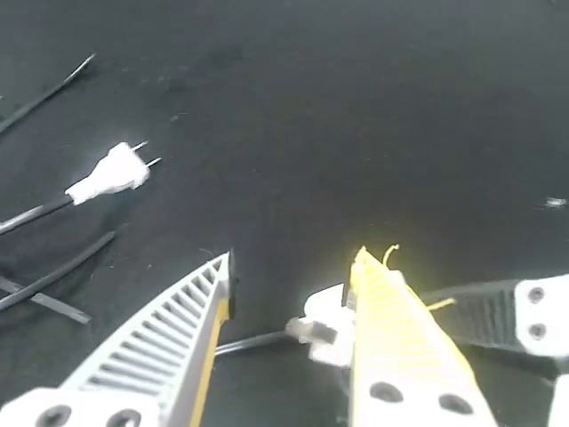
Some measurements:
1. Depth order question: does the surface at (318, 113) come after the surface at (279, 258) going away from the camera? Reply YES or NO.
YES.
2. I'd like the distance from the camera to the surface at (176, 259). (in cm)
22.7cm.
3. Please compare the surface at (71, 402) and the surface at (430, 29) and say which is nearer to the camera.
The surface at (71, 402).
